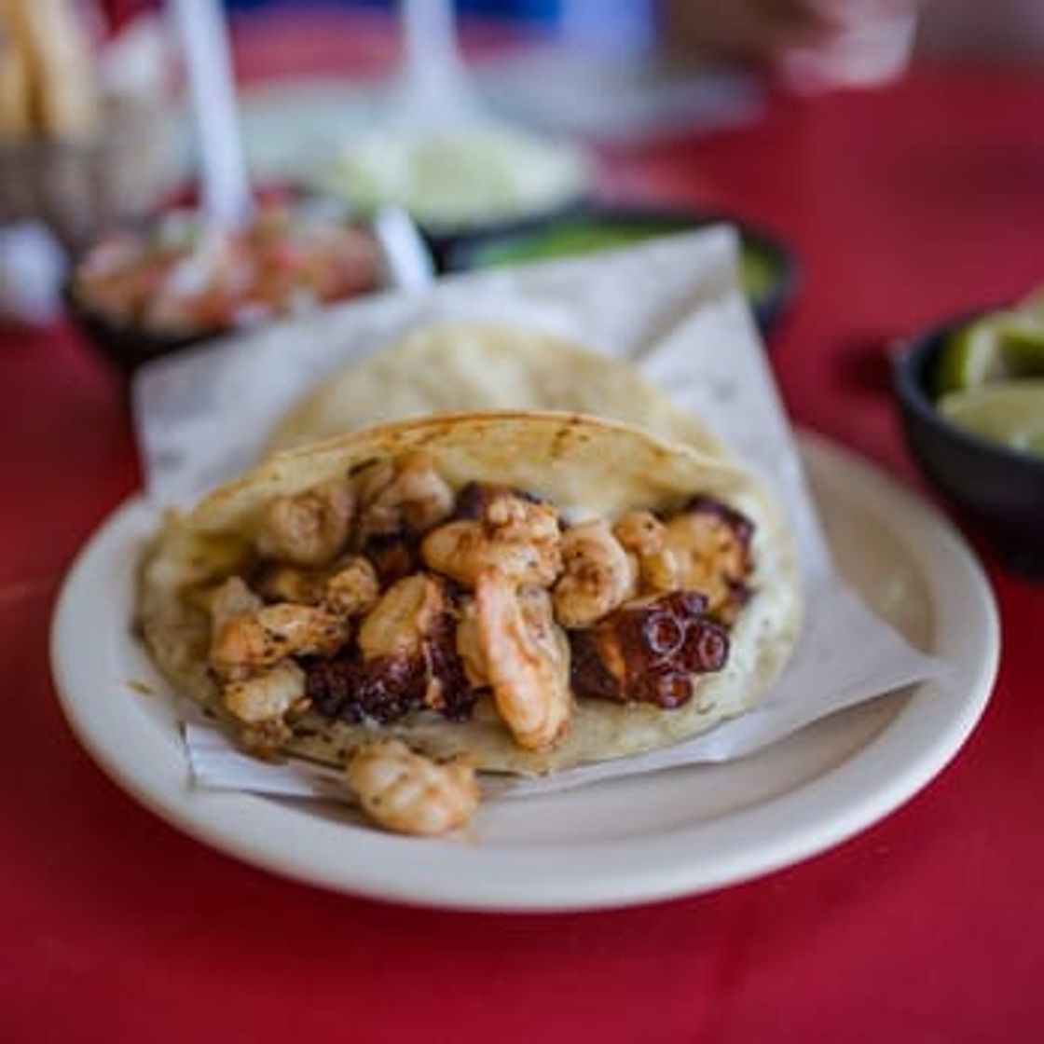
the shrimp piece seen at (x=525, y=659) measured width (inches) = 0.6
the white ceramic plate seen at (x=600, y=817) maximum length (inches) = 6.3
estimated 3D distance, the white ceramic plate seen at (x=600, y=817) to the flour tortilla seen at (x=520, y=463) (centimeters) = 8.6
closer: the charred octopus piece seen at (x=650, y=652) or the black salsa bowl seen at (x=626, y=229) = charred octopus piece
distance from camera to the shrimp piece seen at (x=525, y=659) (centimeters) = 45.4
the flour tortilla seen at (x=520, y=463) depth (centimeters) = 49.9
